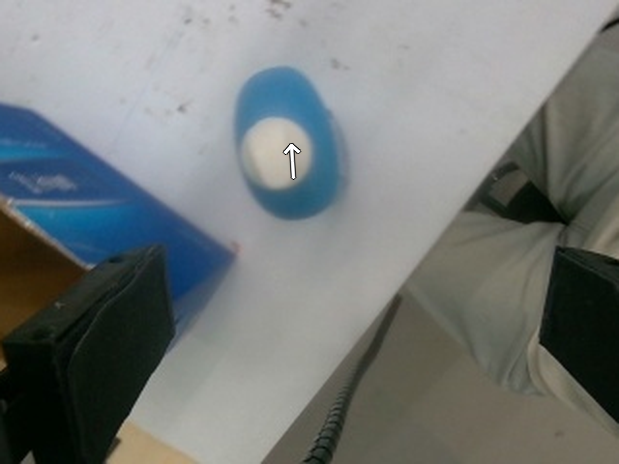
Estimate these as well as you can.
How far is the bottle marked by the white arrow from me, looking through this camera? Its depth is about 18.6 cm.
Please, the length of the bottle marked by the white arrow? Estimated 8.1 cm.
